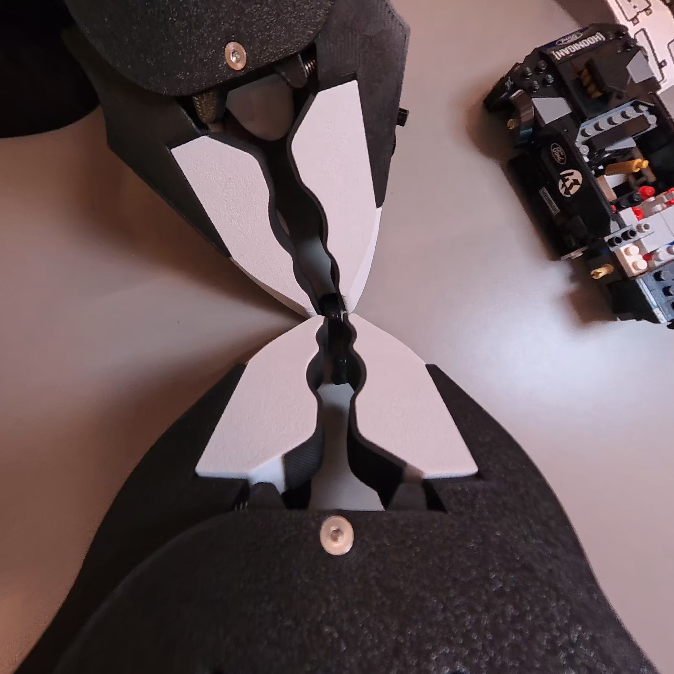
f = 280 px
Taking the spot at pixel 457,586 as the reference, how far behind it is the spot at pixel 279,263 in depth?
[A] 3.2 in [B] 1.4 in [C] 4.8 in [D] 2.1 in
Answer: A
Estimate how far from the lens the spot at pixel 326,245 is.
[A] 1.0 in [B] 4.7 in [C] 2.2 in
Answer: B
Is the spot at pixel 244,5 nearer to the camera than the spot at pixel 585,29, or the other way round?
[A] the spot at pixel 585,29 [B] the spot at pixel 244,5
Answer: B
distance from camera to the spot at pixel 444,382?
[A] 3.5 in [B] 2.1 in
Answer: A
